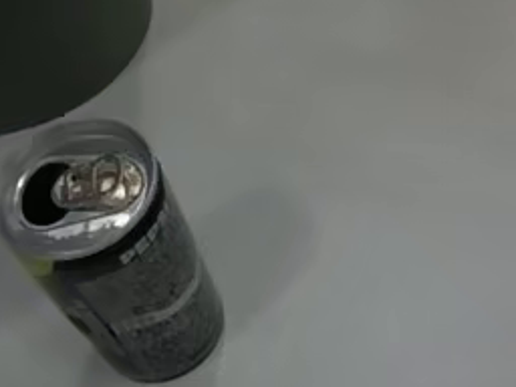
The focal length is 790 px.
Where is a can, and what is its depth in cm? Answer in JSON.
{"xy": [97, 220], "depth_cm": 23.8}
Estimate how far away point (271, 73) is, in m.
0.40
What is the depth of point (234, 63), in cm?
40.9
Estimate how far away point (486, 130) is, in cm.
37.5
